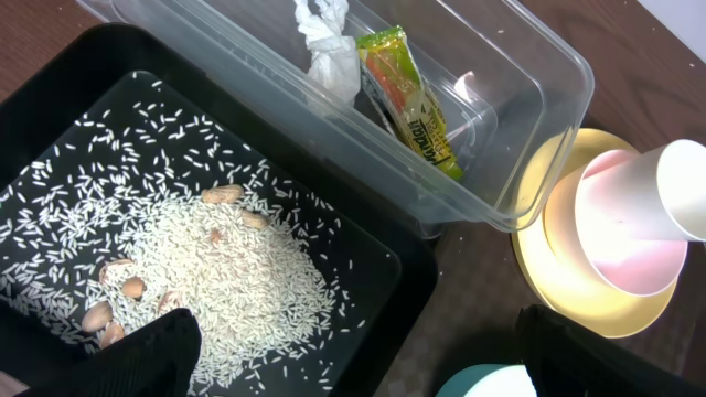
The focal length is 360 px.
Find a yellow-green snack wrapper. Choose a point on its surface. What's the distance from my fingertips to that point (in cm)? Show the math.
Where the fingertips would meet: at (351, 326), depth ≈ 9.5 cm
Yellow-green snack wrapper: at (398, 92), depth ≈ 27.8 cm
Forward = object depth − fingertip depth = 27.8 − 9.5 = 18.3 cm
Right of the fingertips ≈ 3.5 cm
Down from the fingertips ≈ -11.7 cm
Distance = √(forward² + right² + down²) = √(18.3² + 3.5² + (-11.7)²) = 22.0 cm
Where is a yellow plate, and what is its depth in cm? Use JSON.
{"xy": [616, 313], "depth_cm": 31.4}
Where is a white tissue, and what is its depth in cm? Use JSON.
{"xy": [334, 71], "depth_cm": 25.4}
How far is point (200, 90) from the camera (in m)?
0.241
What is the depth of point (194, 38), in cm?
20.6
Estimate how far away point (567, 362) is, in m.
0.068
